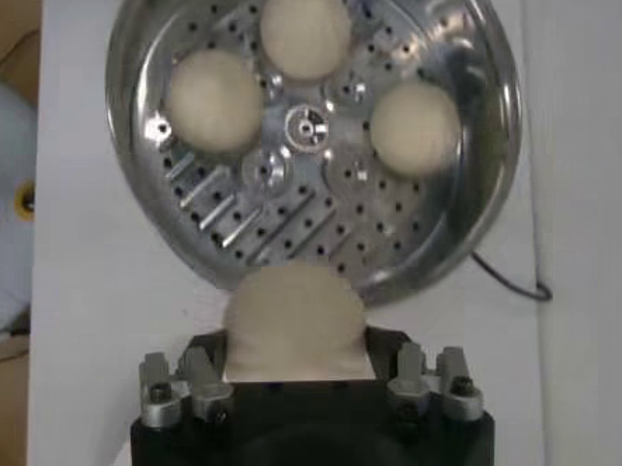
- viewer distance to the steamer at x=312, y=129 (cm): 39
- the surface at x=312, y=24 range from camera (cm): 36
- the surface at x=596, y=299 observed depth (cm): 51
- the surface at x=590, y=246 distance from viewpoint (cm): 52
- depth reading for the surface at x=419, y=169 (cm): 39
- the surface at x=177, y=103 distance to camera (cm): 34
